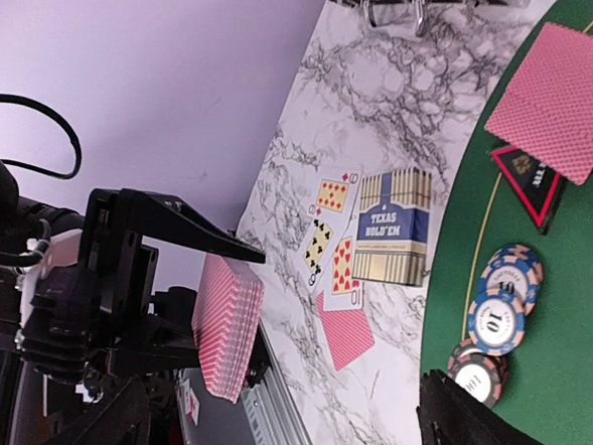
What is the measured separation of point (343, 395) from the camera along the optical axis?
299 millimetres

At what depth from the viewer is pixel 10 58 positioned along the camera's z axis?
1.235 ft

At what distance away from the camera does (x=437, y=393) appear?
0.084 m

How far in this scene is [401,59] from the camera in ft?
1.015

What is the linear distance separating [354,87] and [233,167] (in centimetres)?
30.8

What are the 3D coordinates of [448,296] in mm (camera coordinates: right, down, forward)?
(107, 52, 225)

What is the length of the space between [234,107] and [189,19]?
16.8cm

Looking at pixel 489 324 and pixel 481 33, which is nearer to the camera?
pixel 489 324

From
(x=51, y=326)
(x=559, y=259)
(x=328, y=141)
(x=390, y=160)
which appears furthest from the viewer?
(x=328, y=141)

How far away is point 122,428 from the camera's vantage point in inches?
2.84

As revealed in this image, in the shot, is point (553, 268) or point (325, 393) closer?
point (553, 268)

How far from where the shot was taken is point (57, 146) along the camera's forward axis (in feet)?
1.596

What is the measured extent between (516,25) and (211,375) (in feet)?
0.999

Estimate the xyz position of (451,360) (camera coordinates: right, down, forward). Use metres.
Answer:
(0.101, 0.089, 0.198)

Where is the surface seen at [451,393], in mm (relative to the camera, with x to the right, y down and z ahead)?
(41, 45, 78)

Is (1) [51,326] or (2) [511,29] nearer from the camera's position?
(1) [51,326]

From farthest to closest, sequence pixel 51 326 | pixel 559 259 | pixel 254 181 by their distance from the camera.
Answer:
pixel 254 181, pixel 559 259, pixel 51 326

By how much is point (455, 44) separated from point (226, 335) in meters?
0.282

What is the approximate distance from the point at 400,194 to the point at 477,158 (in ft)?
0.221

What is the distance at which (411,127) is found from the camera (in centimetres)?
28.8

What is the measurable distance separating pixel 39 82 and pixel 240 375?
0.555 m

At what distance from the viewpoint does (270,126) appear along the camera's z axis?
1.958 feet

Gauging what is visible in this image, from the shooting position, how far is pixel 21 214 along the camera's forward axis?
0.556ft
